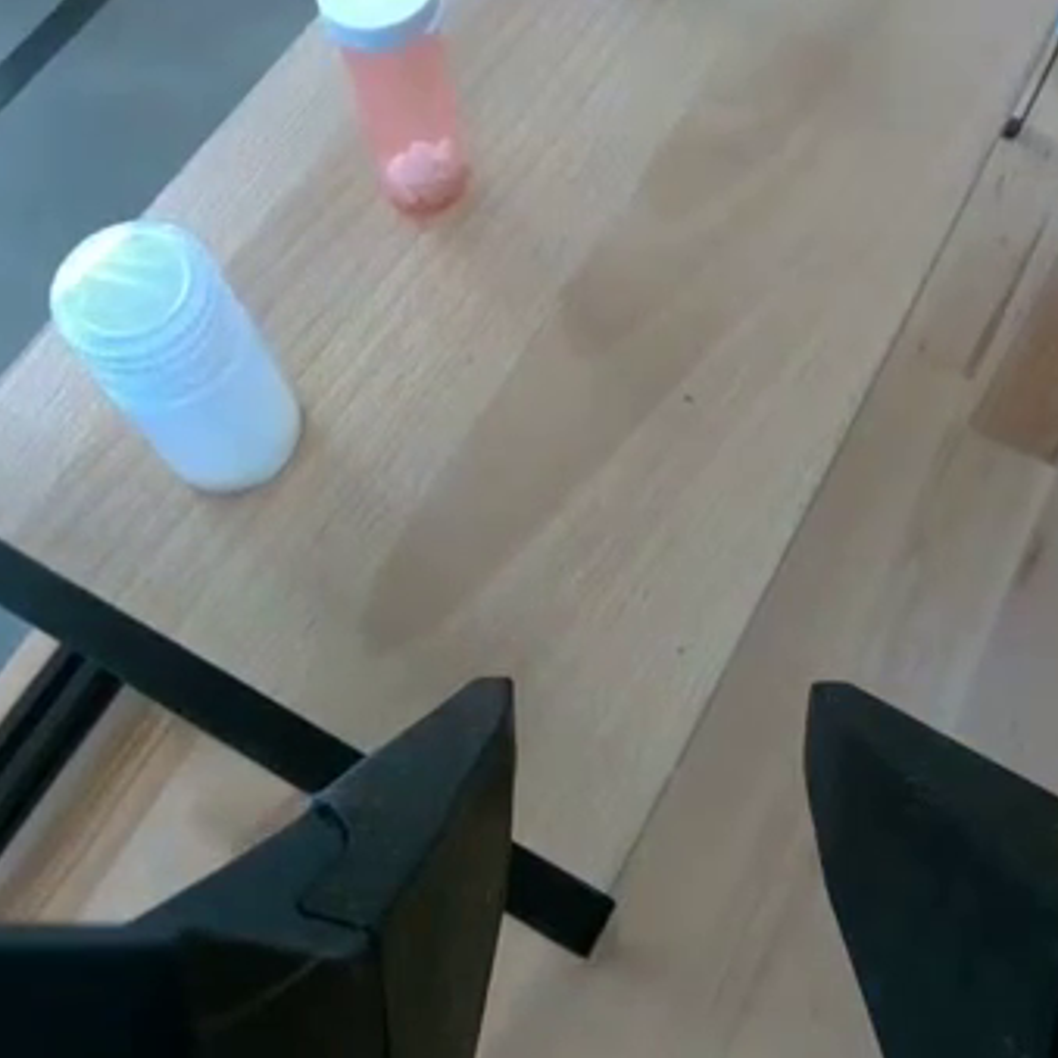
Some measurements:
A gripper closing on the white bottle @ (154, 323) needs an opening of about 3.3 cm.
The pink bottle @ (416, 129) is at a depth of 24.9 cm.
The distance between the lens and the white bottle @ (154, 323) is 19.4 cm.
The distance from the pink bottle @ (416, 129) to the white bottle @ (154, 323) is 9.2 cm.
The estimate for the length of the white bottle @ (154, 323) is 6.3 cm.
